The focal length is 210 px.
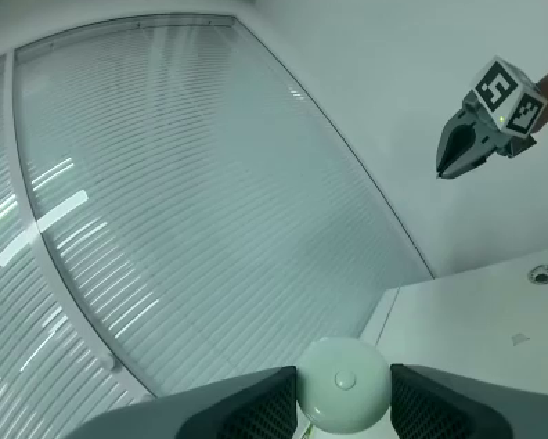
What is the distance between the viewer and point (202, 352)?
0.438 meters

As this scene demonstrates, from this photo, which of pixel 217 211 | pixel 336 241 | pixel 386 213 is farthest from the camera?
pixel 386 213

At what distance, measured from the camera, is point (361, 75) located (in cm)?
83.5

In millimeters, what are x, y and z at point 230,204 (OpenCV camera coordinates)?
(-125, -45, 632)

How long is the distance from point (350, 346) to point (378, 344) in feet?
1.678

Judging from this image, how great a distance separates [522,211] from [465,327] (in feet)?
2.297

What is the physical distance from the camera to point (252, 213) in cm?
64.7

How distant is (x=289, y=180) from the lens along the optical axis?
0.760 m

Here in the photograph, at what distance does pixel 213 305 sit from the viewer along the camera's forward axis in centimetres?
49.8

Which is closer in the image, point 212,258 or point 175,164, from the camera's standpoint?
point 212,258

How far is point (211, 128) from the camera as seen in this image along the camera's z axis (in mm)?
715

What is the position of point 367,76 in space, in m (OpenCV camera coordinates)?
(0.363, -0.663, 0.819)

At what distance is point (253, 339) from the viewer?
491mm

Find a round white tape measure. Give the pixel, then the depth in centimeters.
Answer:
(342,387), 7.5 centimeters

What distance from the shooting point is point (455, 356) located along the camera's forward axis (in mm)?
242

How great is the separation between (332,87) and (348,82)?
8.3 cm

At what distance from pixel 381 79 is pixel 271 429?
3.617ft

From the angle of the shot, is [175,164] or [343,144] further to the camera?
[343,144]
